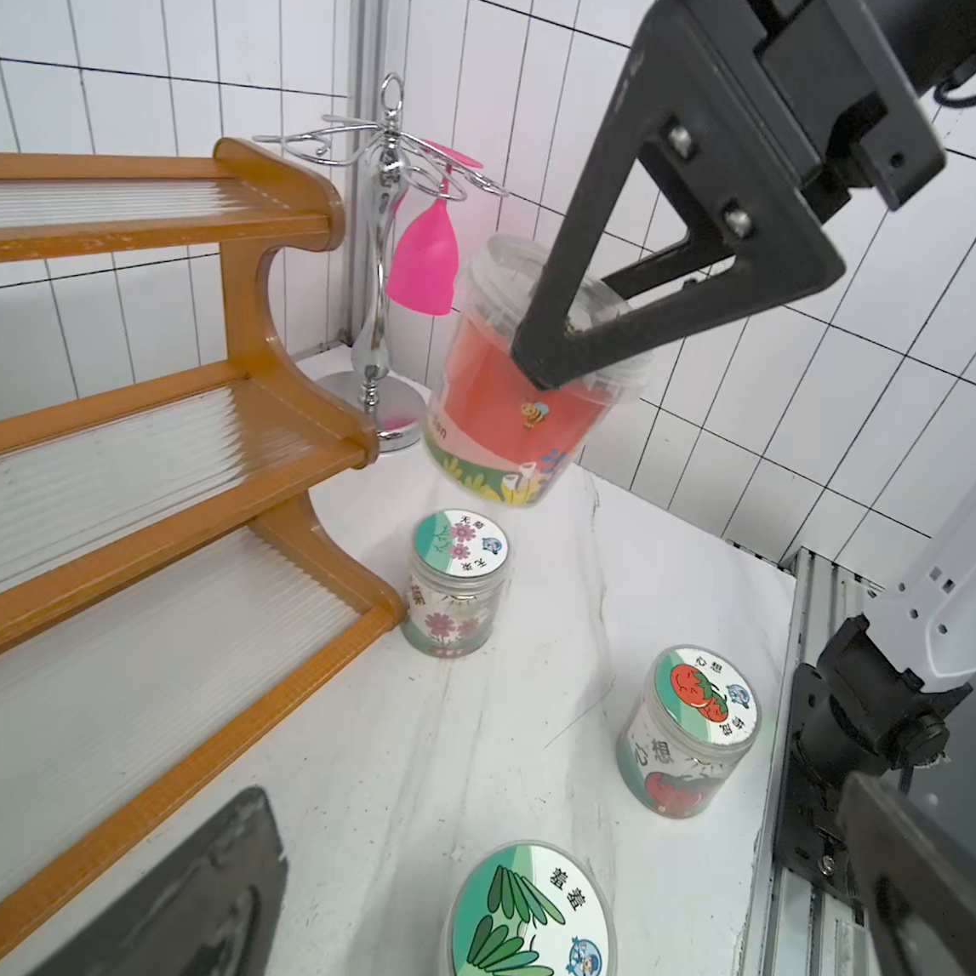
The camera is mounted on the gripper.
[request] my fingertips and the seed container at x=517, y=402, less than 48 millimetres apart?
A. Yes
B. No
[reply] B
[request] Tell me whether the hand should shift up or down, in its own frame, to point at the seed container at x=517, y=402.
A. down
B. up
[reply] B
